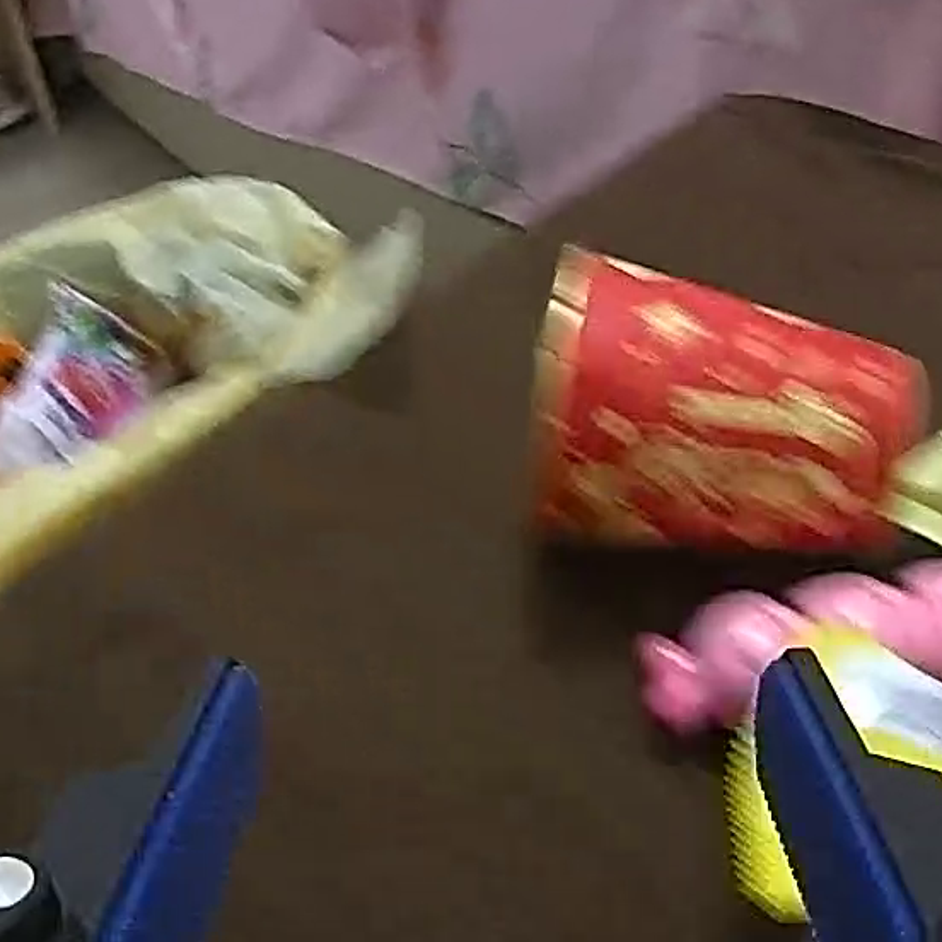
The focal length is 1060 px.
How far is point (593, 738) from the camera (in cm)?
23.0
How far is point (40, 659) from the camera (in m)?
0.25
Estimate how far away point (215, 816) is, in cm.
9.7
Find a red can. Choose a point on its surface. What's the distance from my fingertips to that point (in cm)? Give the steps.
Where the fingertips would meet: at (517, 705), depth ≈ 12.9 cm
Red can: at (690, 417), depth ≈ 22.9 cm
Ahead = object depth - fingertip depth = 22.9 - 12.9 = 10.0 cm
Right of the fingertips ≈ 3.9 cm
Down from the fingertips ≈ -3.6 cm
Distance = √(ahead² + right² + down²) = √(10.0² + 3.9² + (-3.6)²) = 11.3 cm
